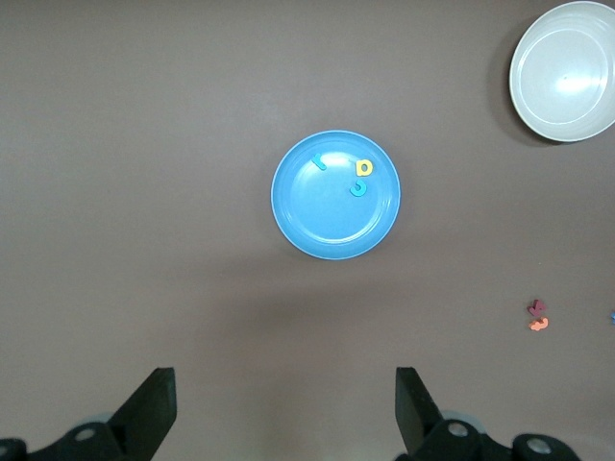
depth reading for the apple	not in view
the point at (343,113) observed depth	572 millimetres
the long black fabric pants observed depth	can't see any long black fabric pants
